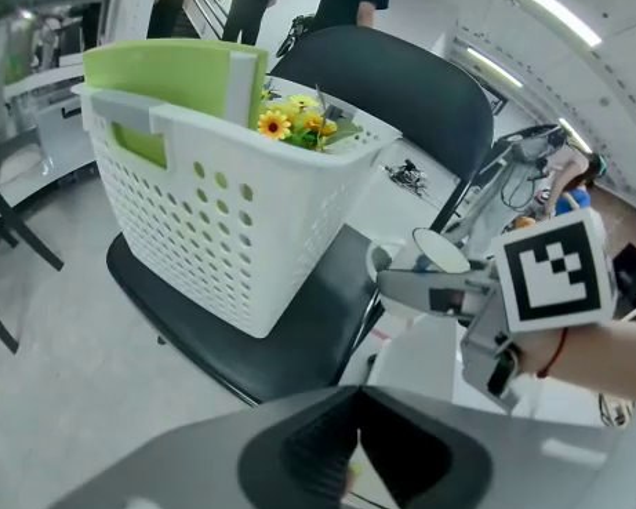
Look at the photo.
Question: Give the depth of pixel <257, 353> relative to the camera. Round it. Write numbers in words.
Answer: eight inches

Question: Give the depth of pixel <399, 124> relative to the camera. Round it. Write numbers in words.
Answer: thirteen inches

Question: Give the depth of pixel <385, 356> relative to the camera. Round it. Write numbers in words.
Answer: twenty-two inches

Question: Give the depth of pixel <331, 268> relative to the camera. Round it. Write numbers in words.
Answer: fourteen inches

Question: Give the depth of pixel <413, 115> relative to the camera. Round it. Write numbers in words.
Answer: twelve inches

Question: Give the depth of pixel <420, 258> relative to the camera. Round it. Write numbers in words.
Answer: seven inches

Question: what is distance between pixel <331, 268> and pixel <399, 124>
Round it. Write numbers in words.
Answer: eleven inches

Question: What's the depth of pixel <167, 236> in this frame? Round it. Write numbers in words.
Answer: six inches

